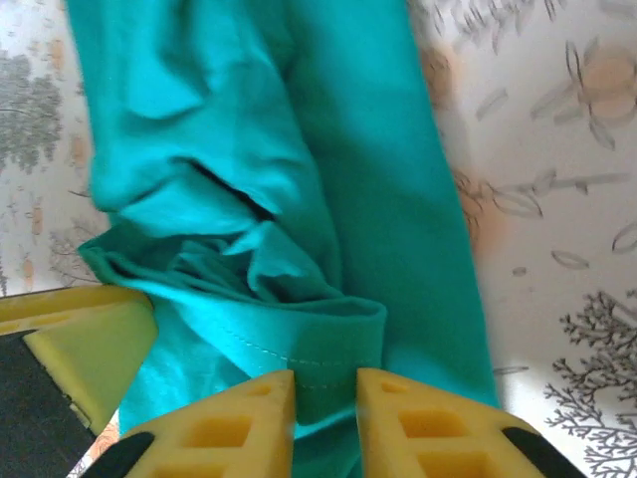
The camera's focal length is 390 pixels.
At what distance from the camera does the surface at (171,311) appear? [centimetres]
Roughly 13.6cm from the viewpoint.
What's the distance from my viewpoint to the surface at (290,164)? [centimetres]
Roughly 10.9cm from the viewpoint.
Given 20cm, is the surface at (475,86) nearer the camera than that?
Yes
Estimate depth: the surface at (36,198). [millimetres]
I'd say 234mm.
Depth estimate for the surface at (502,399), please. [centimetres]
Close to 10.1cm.
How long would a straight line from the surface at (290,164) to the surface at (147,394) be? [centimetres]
~10.5cm
